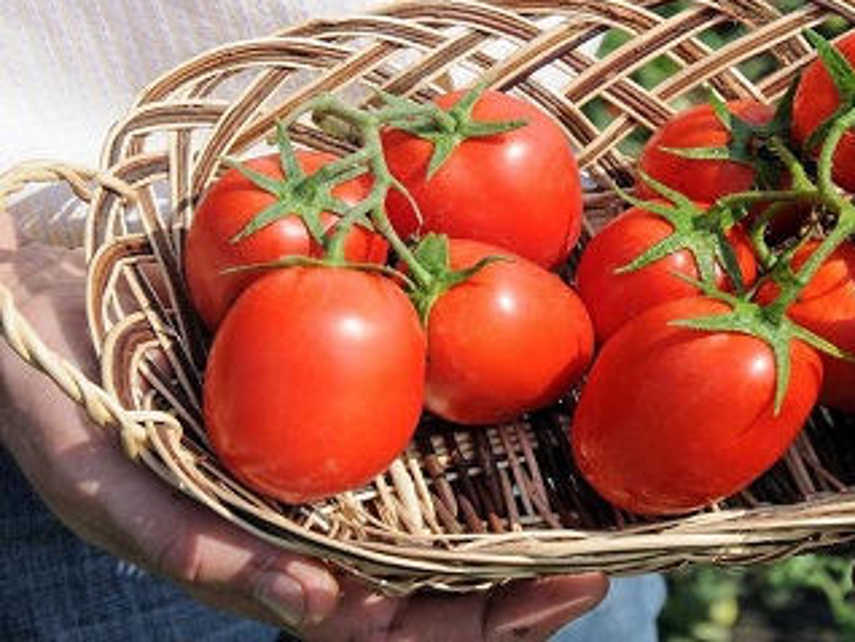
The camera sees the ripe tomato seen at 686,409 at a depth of 75.1 centimetres.
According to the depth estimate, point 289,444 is 73.7 centimetres from the camera.
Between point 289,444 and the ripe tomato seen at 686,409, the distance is 10.9 centimetres.
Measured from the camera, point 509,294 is 78.1 centimetres away.
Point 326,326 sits 74.1 centimetres from the camera.
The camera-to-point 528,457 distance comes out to 80.1 centimetres.
